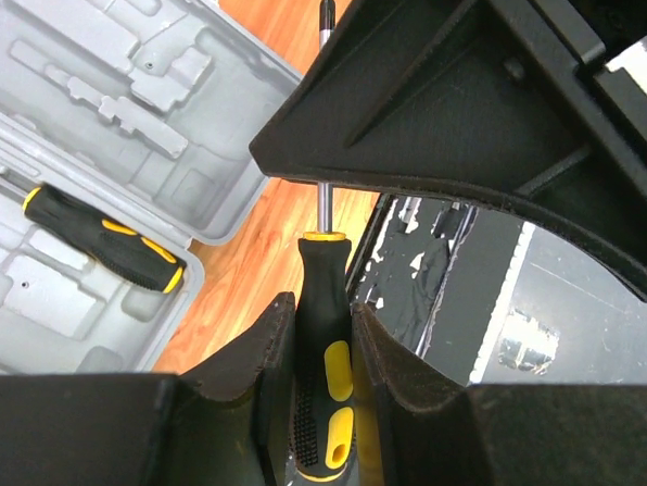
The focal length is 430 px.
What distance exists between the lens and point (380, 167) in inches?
4.45

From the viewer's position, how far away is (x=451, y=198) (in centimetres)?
10.2

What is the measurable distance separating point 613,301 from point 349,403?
0.36m

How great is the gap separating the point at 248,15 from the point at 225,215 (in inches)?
5.35

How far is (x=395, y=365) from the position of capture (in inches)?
3.37

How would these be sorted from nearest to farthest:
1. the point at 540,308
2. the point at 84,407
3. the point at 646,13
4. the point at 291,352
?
1. the point at 84,407
2. the point at 646,13
3. the point at 291,352
4. the point at 540,308

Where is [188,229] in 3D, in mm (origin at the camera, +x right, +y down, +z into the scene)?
(-76, -7, 239)

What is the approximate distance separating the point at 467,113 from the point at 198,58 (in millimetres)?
196

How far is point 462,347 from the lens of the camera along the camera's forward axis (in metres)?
0.33

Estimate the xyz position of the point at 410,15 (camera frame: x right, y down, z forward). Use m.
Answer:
(0.022, -0.057, 0.106)

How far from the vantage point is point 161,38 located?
0.25 m

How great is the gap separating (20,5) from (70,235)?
12.1 cm

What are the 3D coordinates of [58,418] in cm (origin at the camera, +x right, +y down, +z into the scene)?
(-2.0, 1.3, 3.2)

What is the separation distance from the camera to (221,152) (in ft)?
0.87

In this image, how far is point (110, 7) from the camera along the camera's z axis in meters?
0.24

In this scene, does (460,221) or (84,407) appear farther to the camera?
(460,221)

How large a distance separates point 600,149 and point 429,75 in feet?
0.14

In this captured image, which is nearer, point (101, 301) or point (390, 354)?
point (390, 354)

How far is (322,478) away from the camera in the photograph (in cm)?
13.9

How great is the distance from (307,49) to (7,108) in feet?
0.59

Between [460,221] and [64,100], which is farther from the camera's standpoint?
[460,221]

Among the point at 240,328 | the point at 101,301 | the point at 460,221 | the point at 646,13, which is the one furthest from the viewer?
the point at 460,221

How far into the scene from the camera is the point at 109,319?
0.774 ft
